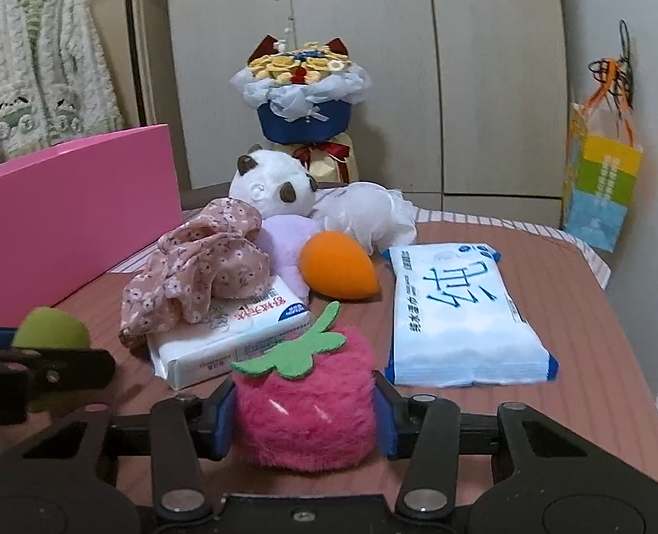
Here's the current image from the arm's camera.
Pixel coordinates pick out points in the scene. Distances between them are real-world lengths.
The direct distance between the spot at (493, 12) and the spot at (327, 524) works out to 110.7 cm.
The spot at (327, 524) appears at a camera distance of 5.1 cm.
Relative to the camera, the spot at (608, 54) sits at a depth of 63.3 cm.
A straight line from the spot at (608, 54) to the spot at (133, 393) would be 97.4 cm long.
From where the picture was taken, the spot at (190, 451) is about 7.0 cm away.
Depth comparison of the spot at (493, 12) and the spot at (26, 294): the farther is the spot at (493, 12).
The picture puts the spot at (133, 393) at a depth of 18.0 cm.
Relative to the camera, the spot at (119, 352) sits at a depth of 21.2 cm.
